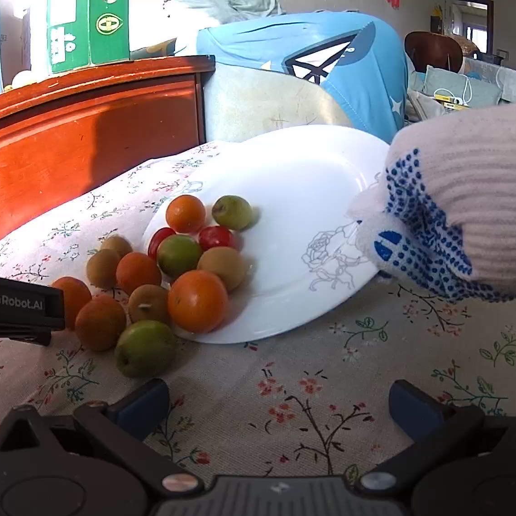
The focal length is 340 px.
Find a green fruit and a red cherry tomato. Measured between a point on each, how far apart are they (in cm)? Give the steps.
Green fruit: at (146, 346), depth: about 15.3 cm
Red cherry tomato: at (211, 236), depth: about 21.2 cm
Difference across the image: about 6.7 cm
Depth difference = 21.2 - 15.3 = 5.9 cm
Distance = sqrt(difference across the image^2 + depth difference^2) = sqrt(6.7^2 + 5.9^2) = 8.9 cm
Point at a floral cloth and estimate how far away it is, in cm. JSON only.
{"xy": [294, 403], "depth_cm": 15.1}
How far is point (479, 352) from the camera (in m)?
0.176
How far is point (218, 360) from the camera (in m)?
0.173
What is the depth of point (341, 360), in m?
0.175
